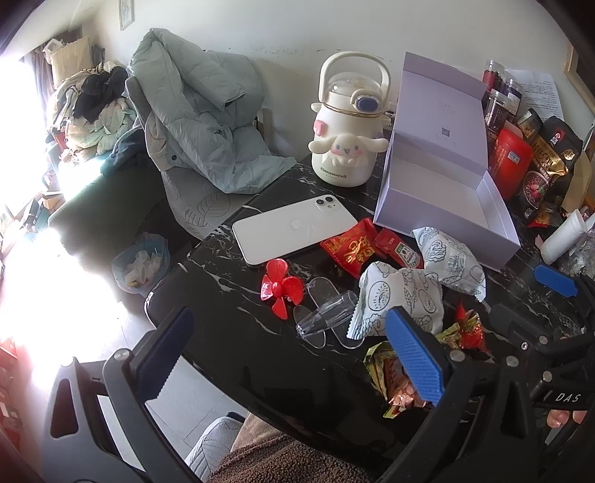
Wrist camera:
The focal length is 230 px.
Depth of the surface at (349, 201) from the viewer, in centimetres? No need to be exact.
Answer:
Somewhere near 32 cm.
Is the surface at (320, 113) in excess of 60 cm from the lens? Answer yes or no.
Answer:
no
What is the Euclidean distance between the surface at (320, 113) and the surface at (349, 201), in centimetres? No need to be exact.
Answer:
Somewhere around 13 cm.
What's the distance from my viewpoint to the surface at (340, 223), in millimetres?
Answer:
Close to 278 mm.
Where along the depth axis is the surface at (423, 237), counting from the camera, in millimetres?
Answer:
247 mm or so.
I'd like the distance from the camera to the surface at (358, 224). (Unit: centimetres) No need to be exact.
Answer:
About 26 cm from the camera.
